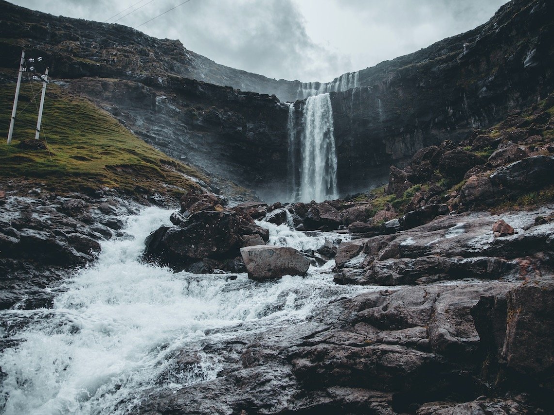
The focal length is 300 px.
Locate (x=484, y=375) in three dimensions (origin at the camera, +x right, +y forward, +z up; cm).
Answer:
(363, 513, -293)

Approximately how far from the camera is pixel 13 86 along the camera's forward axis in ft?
162

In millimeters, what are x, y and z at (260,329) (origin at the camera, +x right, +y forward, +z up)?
(-522, 10063, -4063)

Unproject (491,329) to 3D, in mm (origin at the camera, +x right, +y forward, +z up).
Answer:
(3888, 5319, -2214)

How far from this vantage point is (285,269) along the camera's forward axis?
50.3 ft

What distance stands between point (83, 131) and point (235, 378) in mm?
44440

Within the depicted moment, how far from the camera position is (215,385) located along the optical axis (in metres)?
7.28

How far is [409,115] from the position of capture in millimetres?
51639

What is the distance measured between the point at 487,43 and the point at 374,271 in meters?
48.3

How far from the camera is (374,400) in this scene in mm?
5658

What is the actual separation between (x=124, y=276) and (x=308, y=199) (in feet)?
146

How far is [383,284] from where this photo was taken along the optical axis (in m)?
11.9

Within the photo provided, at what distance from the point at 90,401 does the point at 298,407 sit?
5471 mm

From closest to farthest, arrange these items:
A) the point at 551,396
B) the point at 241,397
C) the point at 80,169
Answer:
the point at 551,396 < the point at 241,397 < the point at 80,169

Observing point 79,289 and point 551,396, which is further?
point 79,289

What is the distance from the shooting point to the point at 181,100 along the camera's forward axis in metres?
61.2

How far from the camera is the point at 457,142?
45657 mm

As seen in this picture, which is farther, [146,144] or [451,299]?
[146,144]

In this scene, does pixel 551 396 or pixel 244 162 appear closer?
pixel 551 396

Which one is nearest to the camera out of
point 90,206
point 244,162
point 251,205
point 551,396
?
point 551,396

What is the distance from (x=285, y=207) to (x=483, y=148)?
20041 mm

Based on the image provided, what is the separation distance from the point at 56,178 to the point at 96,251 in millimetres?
10367

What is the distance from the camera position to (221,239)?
63.1ft
